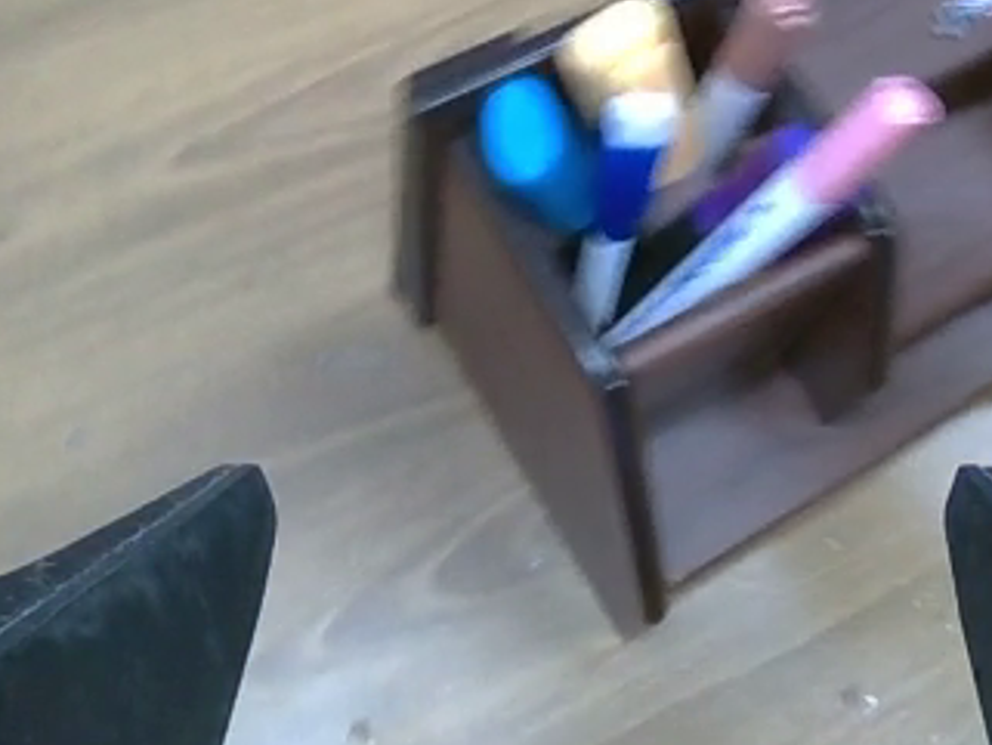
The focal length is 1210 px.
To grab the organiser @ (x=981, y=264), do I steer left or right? right
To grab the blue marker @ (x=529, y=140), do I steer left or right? left
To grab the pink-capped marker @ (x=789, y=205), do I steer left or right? right
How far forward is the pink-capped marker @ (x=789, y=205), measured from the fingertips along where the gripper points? 10.9 centimeters
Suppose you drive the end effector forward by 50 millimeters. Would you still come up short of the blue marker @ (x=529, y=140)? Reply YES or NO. YES
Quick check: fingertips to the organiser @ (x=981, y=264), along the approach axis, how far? 15.4 centimeters
